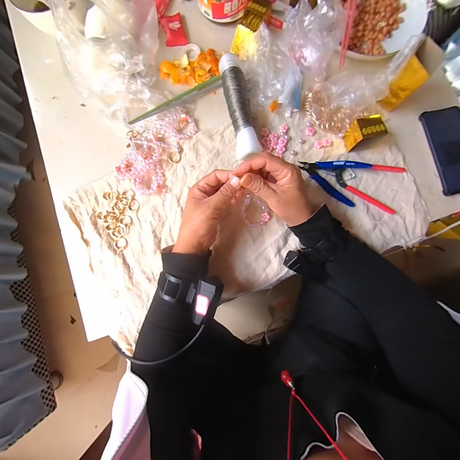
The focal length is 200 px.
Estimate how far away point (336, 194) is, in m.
0.347
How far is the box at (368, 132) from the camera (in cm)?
35.3
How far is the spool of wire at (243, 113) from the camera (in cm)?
37.1
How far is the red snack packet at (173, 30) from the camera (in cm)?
41.0
